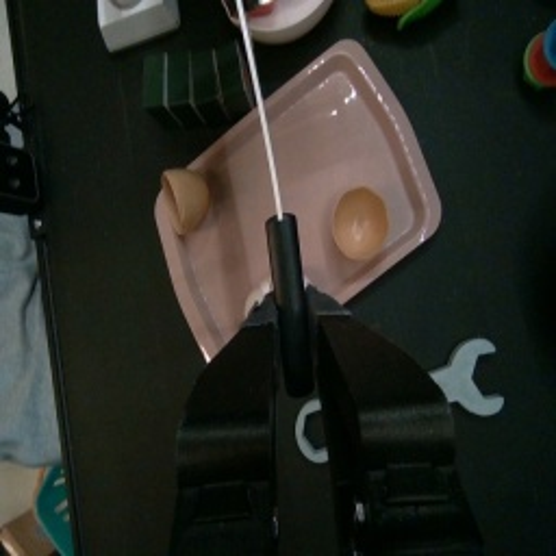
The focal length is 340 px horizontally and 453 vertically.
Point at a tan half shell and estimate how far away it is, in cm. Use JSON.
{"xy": [183, 198], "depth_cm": 27.5}
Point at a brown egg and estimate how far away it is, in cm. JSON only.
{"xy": [361, 220], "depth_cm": 25.8}
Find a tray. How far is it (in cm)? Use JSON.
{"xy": [392, 131], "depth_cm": 28.1}
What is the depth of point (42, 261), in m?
0.33
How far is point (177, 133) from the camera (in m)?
0.32
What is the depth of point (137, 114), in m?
0.33
